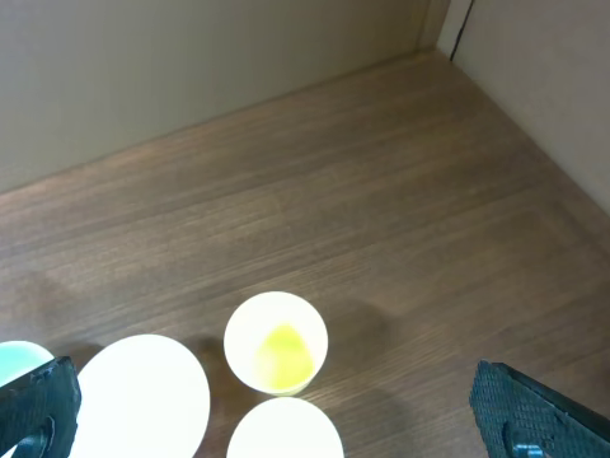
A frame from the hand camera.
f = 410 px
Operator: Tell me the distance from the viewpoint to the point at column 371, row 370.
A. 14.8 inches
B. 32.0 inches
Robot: A. 14.8 inches
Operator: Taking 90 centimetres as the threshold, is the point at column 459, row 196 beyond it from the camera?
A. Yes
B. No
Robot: B. No
